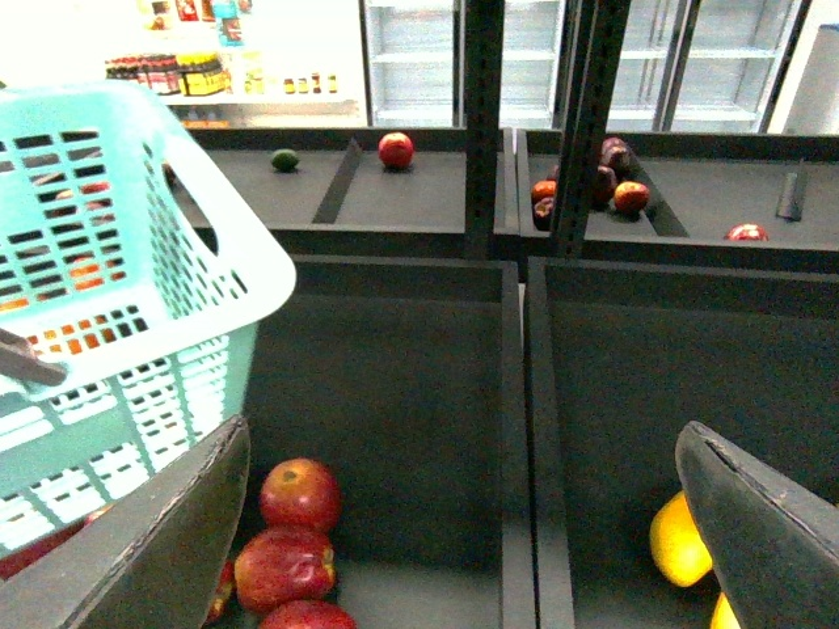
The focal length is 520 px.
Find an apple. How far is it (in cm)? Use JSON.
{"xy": [283, 566], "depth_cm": 45.1}
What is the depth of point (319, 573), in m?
0.459
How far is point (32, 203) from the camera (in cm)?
41.7
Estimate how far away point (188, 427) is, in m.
0.369
